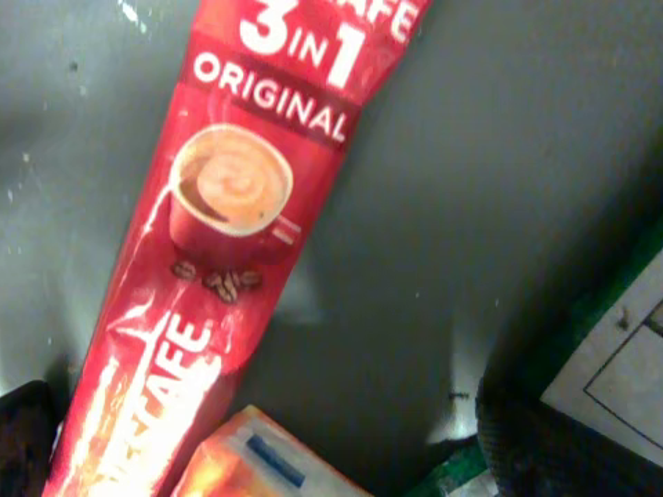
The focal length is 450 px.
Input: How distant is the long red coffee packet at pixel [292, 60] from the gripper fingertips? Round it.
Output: approx 3 inches
